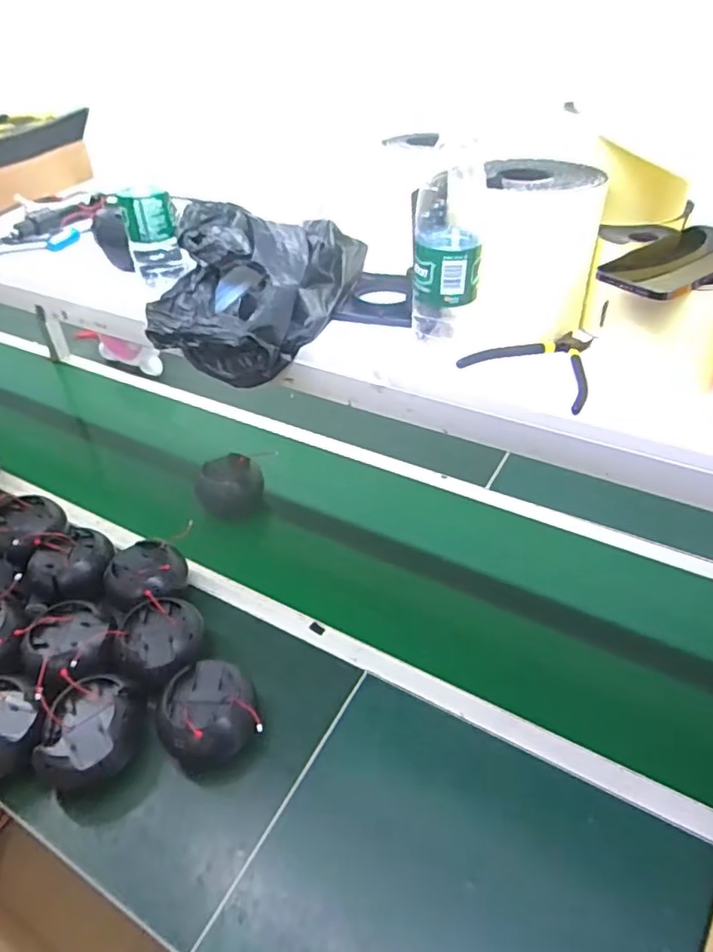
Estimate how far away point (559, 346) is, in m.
0.587
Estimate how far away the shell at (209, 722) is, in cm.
79.8
